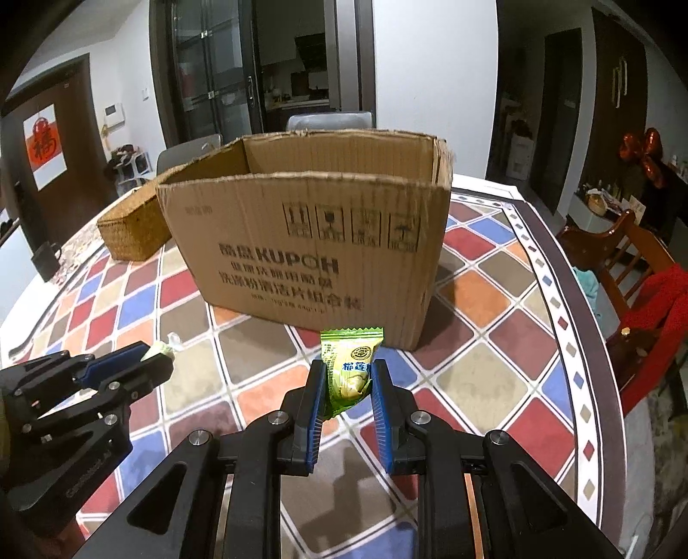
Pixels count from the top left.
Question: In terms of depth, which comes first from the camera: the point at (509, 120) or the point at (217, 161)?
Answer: the point at (217, 161)

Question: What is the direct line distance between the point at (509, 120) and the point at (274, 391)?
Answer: 384.0 cm

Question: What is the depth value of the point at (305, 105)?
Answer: 273.8 cm

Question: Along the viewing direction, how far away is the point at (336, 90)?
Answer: 124.0 cm

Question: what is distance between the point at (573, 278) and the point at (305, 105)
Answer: 355.7 cm

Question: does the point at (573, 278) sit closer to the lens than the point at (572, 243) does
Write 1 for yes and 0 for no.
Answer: 1

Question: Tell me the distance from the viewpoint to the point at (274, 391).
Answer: 20.4 cm

